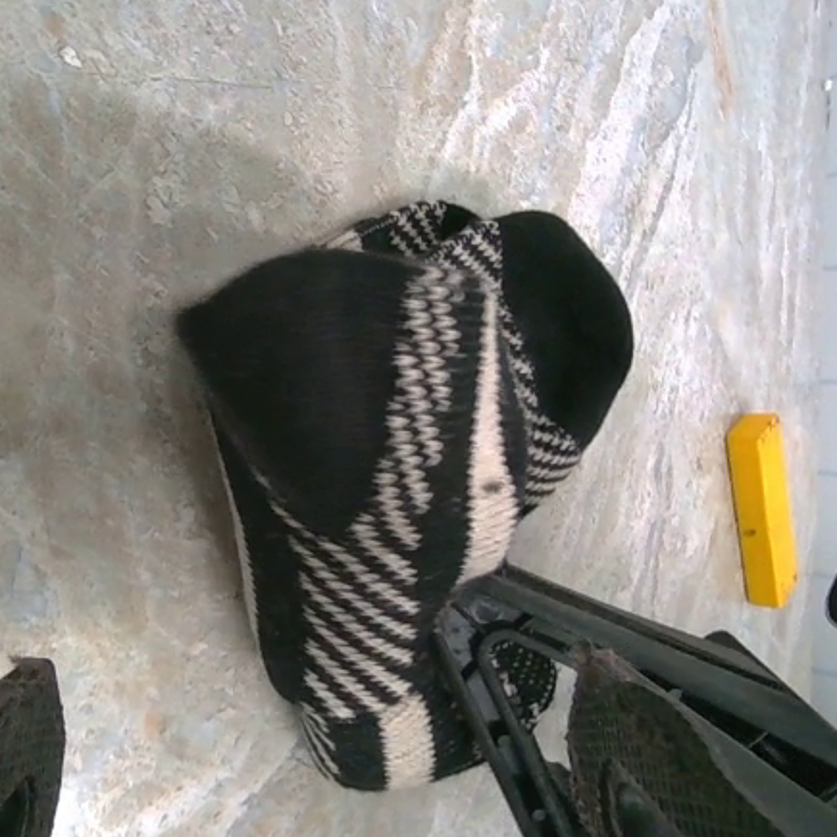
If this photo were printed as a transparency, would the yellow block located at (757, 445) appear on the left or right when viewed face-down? Left.
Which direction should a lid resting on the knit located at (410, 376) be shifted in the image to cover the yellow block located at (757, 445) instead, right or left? Right.
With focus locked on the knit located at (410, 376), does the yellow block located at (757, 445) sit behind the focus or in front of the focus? Behind the focus.
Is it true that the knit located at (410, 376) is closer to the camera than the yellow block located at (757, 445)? Yes.
